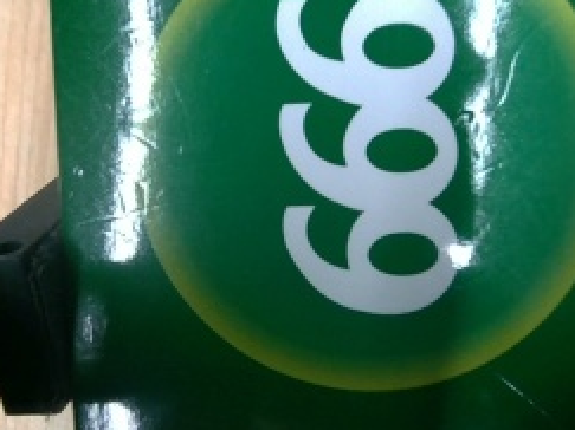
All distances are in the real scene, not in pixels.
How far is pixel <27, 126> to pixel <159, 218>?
10.2 centimetres
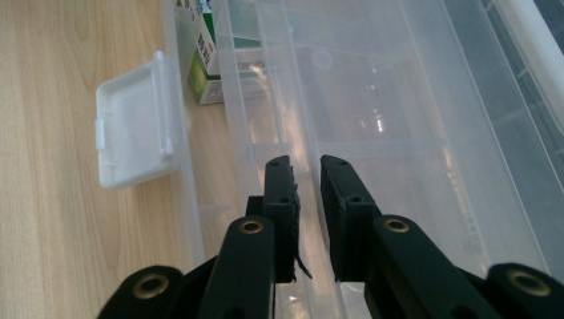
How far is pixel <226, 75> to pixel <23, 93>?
17.1 centimetres
